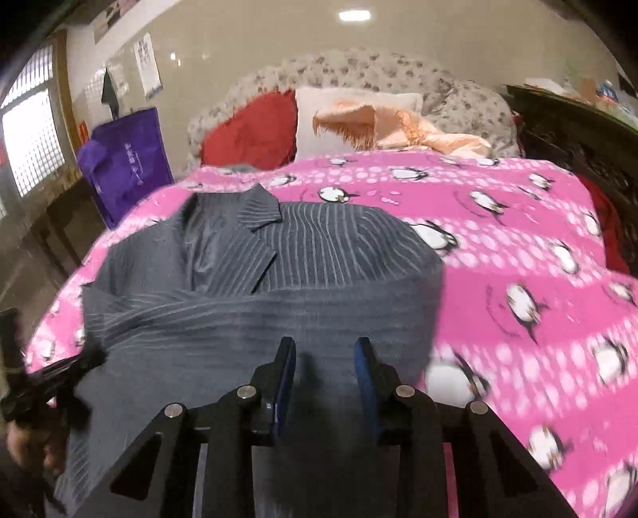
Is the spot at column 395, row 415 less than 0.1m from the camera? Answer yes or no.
Yes.
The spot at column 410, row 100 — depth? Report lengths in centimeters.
Its depth is about 56.3cm.
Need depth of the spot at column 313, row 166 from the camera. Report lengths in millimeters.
I'd say 387mm.
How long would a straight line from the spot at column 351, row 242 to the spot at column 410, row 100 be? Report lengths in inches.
The distance is about 26.9in.
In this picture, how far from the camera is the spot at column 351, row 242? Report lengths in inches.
7.6in or so.
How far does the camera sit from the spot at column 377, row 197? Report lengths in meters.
It's 0.270m away.
